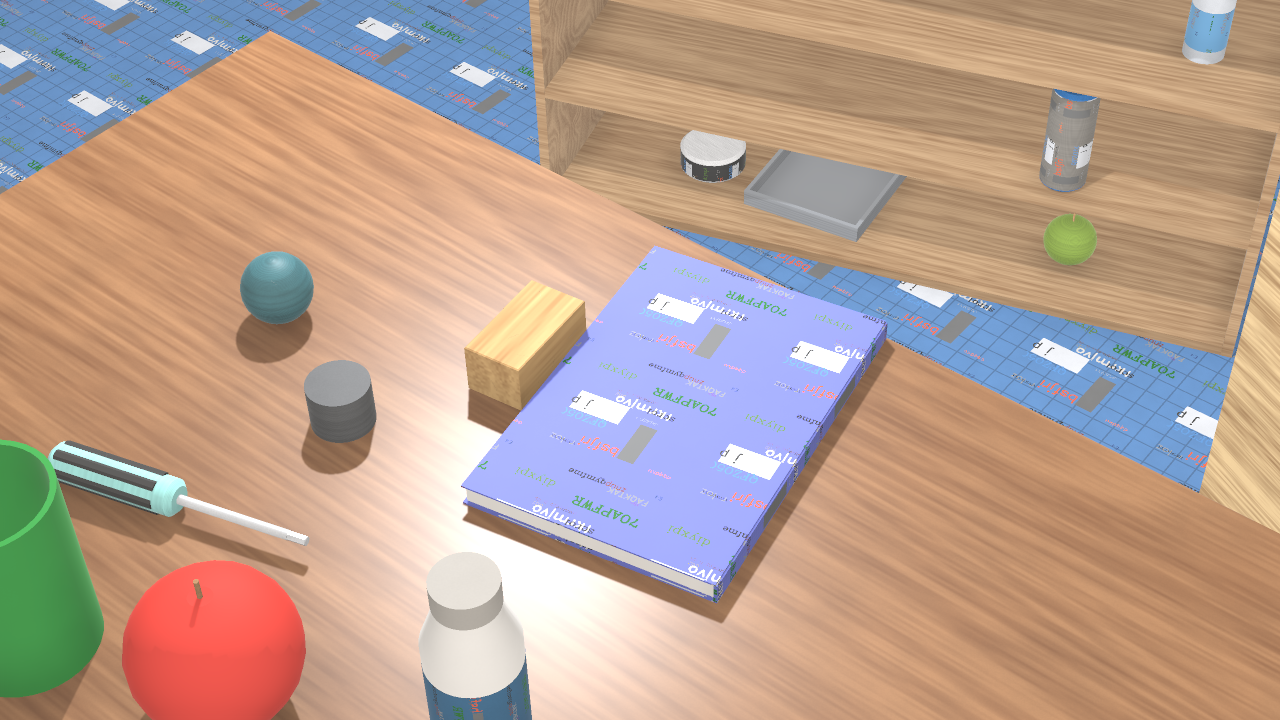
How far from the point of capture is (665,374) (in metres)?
1.005

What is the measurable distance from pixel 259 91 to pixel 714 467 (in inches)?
17.53

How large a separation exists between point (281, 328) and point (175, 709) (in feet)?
0.958

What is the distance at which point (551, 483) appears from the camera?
0.950m

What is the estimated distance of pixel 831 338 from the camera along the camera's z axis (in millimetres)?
1023

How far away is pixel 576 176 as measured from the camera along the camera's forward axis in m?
2.488

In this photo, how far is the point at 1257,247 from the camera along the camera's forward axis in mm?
2121

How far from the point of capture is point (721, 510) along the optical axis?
3.066 feet

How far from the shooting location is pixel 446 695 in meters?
0.786

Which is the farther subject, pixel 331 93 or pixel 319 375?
pixel 331 93

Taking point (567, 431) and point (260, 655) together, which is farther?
point (567, 431)

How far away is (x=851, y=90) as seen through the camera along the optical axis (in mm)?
2341

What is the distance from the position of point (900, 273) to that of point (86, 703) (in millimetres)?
1592

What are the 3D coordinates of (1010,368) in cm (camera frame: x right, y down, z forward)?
(43.0, 1.0, 222.9)

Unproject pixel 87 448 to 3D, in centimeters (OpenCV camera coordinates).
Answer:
(-27.8, 4.4, 96.4)

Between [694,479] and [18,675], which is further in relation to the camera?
[694,479]

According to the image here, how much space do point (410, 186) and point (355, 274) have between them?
0.274 ft
